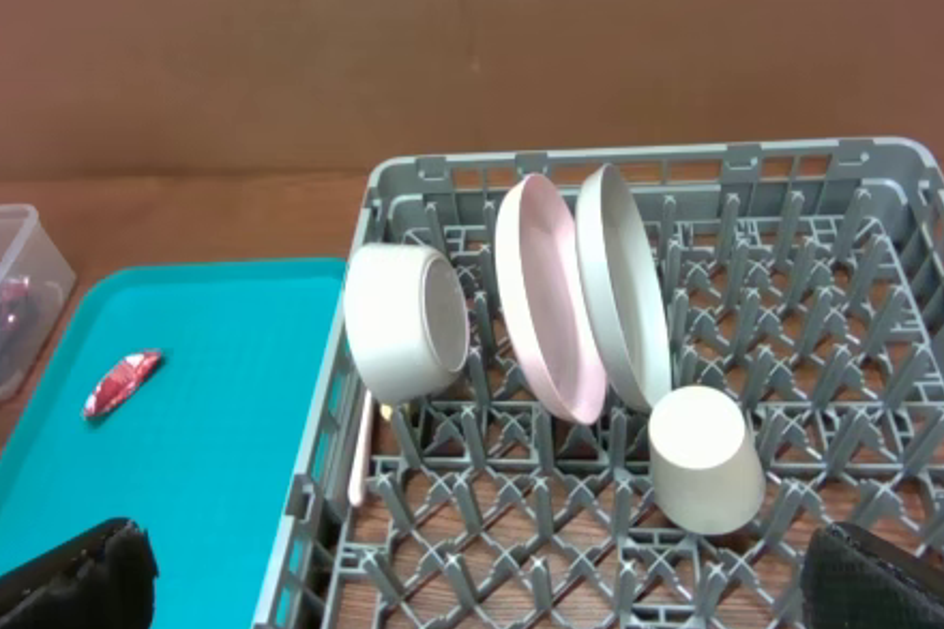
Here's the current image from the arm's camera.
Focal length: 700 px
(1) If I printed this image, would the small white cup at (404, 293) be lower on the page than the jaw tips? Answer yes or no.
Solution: No.
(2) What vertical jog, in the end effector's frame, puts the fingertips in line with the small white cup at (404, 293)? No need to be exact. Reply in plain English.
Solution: You'd move 11 cm down.
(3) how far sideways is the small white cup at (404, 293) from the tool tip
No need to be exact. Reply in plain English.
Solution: About 5 cm left.
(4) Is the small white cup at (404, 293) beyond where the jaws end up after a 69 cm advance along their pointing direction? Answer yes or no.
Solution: no
